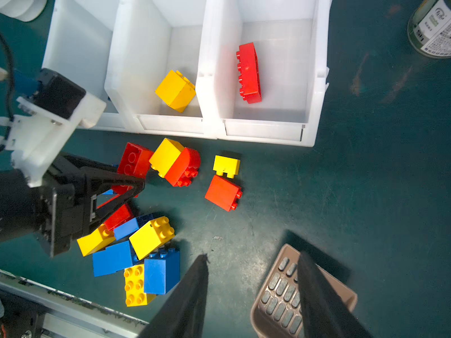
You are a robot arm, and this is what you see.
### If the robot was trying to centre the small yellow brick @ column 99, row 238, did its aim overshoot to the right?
yes

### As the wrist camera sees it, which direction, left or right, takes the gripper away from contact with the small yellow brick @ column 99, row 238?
right

